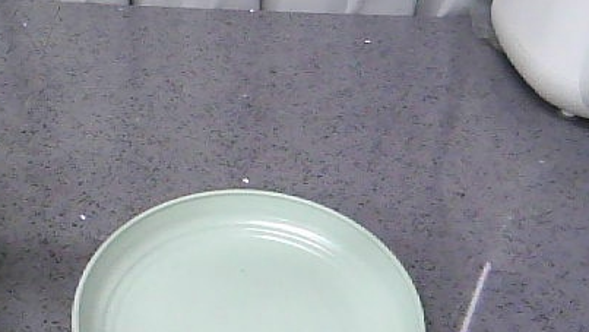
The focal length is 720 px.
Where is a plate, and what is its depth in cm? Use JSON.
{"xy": [236, 281], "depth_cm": 44.8}
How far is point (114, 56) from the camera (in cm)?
64.4
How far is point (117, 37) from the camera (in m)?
0.67
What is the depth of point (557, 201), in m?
0.53
